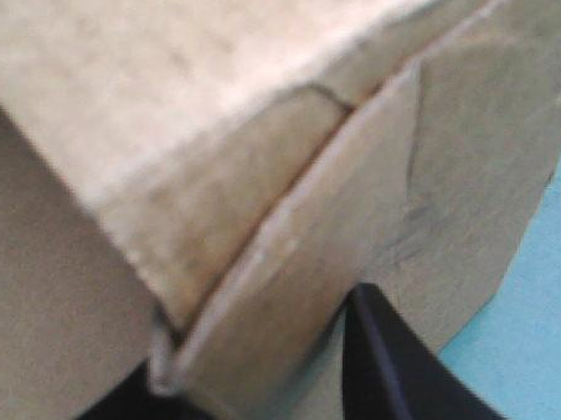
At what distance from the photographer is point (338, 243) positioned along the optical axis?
92 mm

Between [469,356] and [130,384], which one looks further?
[469,356]

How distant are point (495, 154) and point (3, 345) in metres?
0.21

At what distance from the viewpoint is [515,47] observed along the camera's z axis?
9.4 cm

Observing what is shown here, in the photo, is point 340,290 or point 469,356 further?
point 469,356

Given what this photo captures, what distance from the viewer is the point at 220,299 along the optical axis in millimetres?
76

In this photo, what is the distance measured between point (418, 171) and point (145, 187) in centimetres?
5.2

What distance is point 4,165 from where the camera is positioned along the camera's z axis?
0.967 ft

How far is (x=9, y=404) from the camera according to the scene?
0.794 feet

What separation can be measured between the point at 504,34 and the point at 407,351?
49mm

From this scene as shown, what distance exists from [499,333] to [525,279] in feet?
0.08

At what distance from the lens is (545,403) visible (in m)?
0.22

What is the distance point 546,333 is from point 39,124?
0.700 feet

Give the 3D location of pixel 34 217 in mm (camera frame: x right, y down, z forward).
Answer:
(-111, 3, 279)

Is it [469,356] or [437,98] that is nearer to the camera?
[437,98]

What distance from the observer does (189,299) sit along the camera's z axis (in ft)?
0.24

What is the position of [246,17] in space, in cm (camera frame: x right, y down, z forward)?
(-0.4, -2.3, 7.1)

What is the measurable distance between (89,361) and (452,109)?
7.79 inches

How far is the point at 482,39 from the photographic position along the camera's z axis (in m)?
0.08

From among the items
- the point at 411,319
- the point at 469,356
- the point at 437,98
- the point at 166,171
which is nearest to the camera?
the point at 166,171

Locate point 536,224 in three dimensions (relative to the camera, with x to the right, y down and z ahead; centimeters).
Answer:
(10.3, 0.6, 24.9)

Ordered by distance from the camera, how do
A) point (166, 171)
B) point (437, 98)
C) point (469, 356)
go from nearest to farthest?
point (166, 171) < point (437, 98) < point (469, 356)

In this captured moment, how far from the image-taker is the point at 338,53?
6.8 cm
